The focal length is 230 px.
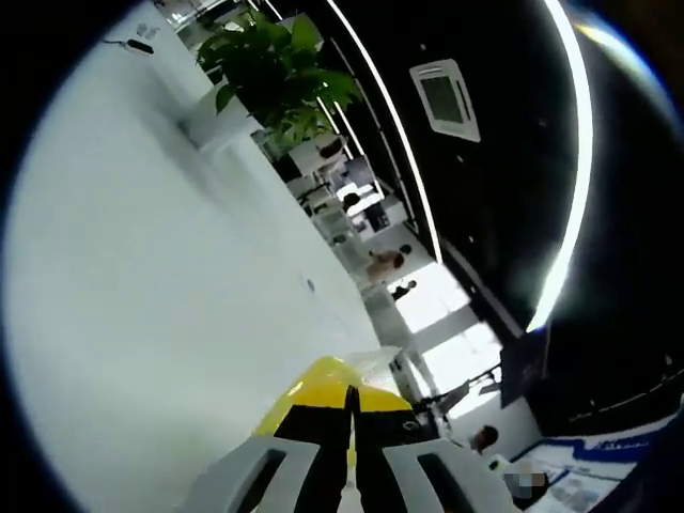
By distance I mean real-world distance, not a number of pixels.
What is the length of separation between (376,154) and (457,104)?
4.886 metres

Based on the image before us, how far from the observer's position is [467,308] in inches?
188.47

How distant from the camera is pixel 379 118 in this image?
13.298ft

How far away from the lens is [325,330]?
1.791 ft

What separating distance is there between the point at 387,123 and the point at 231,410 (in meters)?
5.267

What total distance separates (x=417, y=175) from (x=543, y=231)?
8.897 feet

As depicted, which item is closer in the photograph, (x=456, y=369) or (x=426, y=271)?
(x=456, y=369)

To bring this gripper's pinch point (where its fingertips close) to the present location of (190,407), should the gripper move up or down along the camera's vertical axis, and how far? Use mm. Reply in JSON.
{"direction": "down", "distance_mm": 58}

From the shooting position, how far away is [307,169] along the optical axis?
2.416 m

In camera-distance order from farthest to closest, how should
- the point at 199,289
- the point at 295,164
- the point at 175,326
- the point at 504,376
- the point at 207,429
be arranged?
the point at 295,164
the point at 504,376
the point at 199,289
the point at 175,326
the point at 207,429

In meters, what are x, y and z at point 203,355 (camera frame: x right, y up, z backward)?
(-0.148, -0.075, -0.179)

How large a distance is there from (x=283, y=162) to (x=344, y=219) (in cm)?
106.5

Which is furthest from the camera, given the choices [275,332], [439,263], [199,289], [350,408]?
[439,263]

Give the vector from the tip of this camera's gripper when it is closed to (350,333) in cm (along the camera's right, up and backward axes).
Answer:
(-0.9, -13.2, -61.6)

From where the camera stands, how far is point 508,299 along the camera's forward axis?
3.486 m

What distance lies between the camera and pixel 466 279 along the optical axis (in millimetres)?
4967

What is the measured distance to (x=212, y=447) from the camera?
123 mm

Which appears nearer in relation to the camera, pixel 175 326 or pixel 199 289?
pixel 175 326

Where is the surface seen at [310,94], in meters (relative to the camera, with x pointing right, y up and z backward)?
(-0.082, 0.349, -0.316)

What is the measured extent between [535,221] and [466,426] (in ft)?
12.226

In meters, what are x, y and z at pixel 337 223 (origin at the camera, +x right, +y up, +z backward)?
(-0.212, 0.715, -2.870)

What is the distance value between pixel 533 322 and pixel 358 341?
9.169ft

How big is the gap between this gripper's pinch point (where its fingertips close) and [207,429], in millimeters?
147

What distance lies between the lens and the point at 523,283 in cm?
280.0

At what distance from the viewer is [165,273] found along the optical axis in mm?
173

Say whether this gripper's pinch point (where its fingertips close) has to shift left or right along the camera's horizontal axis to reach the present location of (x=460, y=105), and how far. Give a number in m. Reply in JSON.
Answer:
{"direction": "right", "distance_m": 1.030}

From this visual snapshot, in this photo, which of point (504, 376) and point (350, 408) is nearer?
point (350, 408)
